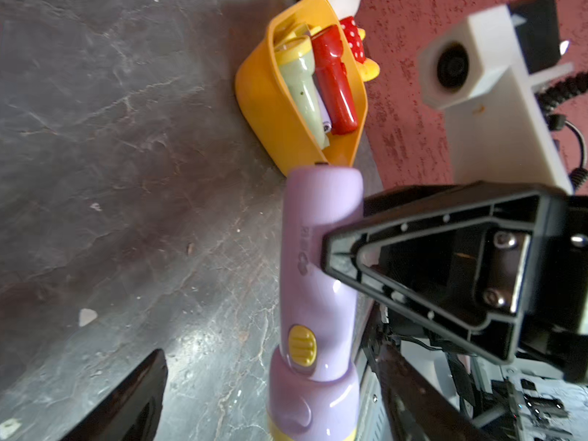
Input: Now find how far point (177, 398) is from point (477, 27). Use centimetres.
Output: 25.0 centimetres
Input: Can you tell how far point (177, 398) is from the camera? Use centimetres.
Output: 16.0 centimetres
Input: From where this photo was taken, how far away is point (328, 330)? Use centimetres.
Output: 10.9 centimetres
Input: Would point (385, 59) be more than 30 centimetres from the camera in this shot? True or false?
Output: True
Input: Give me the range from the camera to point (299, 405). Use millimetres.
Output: 113 millimetres
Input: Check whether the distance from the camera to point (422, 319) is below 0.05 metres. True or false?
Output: False
